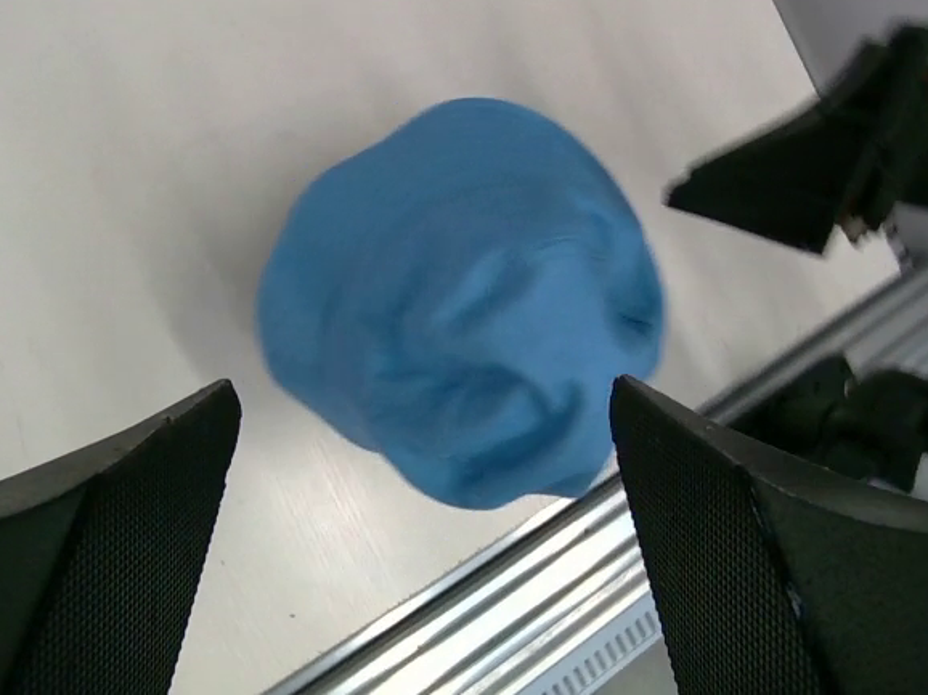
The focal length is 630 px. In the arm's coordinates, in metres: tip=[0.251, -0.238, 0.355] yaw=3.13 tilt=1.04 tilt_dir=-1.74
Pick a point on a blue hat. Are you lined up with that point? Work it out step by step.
Blue hat: pixel (461, 294)
Spot straight below the gripper: (334, 395)
Gap right in the image ~ 0.046 m
Gap up in the image ~ 0.043 m
Image right, in the arm's axes = (cos(yaw), sin(yaw)) = (cos(3.13), sin(3.13)) = (-1.000, 0.012)
Image up, in the arm's axes = (-sin(yaw), cos(yaw)) = (-0.012, -1.000)
Move = gap right * image right + gap up * image up = 0.046 * (-1.000, 0.012) + 0.043 * (-0.012, -1.000) = (-0.047, -0.042) m
Target = tip + move = (0.251, -0.238) + (-0.047, -0.042) = (0.204, -0.280) m
Length of the move = sqrt((-0.047)**2 + (-0.042)**2) = 0.063 m
Lined up (within 0.02 m)? 0.063 >= 0.02, so no
